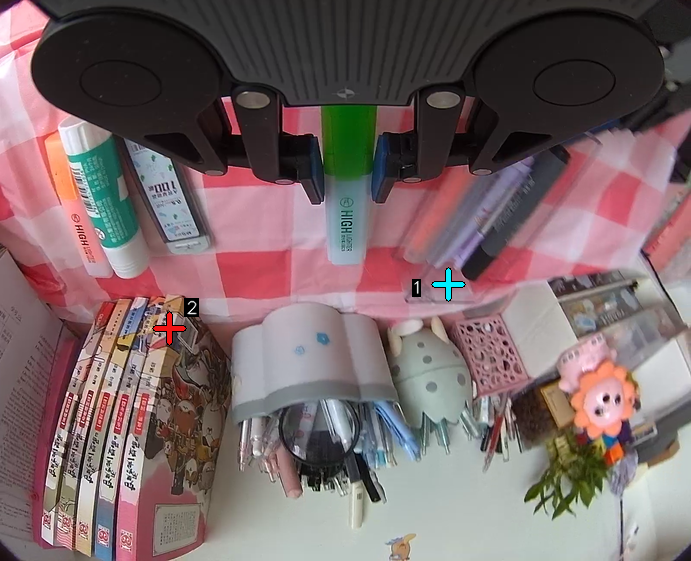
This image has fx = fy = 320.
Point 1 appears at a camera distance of 10 in.
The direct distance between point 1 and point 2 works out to 9 in.
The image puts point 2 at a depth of 9 in.
